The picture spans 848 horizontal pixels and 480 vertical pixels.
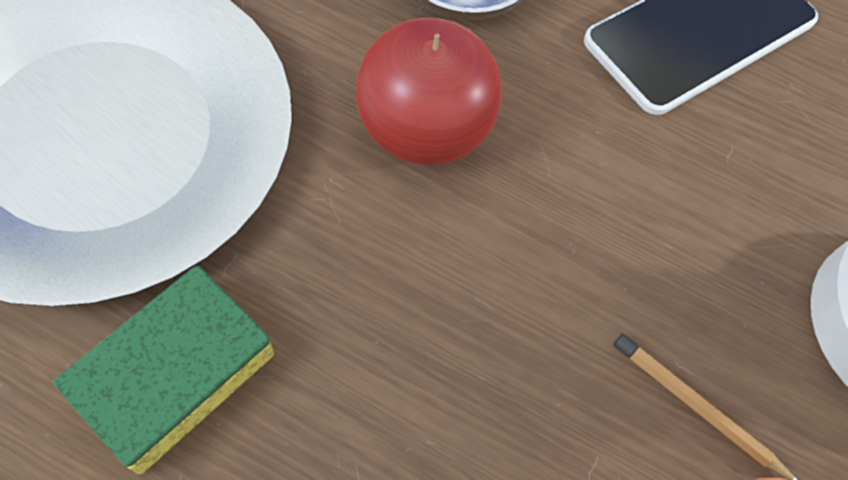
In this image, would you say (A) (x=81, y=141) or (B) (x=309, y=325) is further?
(A) (x=81, y=141)

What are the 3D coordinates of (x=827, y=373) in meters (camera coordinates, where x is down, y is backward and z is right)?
(0.074, -0.427, 0.223)

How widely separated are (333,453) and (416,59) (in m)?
0.207

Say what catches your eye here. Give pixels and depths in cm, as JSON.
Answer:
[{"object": "pencil", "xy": [701, 405], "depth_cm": 40.4}, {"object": "phone", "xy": [690, 43], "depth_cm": 51.3}]

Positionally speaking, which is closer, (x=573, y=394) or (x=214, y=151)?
(x=573, y=394)

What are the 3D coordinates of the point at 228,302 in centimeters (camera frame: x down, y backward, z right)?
(3.1, -38.8, -9.8)

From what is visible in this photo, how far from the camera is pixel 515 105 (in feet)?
1.604

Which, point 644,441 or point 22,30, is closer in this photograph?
point 644,441

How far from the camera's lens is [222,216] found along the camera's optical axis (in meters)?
0.421

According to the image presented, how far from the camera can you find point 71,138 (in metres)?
0.448

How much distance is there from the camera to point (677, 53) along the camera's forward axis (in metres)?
0.508

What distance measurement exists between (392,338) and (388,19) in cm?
22.1

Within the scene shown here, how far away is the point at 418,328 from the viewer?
0.419 meters

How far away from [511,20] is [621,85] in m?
0.086

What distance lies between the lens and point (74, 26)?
47.8 centimetres

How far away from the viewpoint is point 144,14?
0.483m

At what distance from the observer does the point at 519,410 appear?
1.324 ft

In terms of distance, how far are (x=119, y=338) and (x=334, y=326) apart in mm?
108
